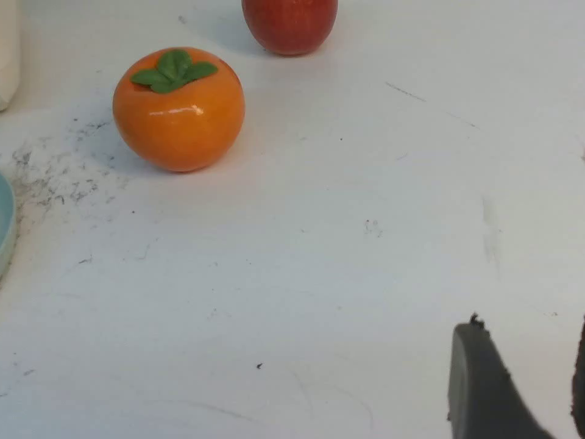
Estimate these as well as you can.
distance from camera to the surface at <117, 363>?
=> 27 cm.
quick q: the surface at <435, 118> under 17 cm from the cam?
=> Nope.
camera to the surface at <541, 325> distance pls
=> 26 cm.
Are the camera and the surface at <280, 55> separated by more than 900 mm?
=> Nope.
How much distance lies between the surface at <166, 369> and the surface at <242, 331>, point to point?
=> 4 cm.
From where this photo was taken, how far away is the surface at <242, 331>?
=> 28 cm.
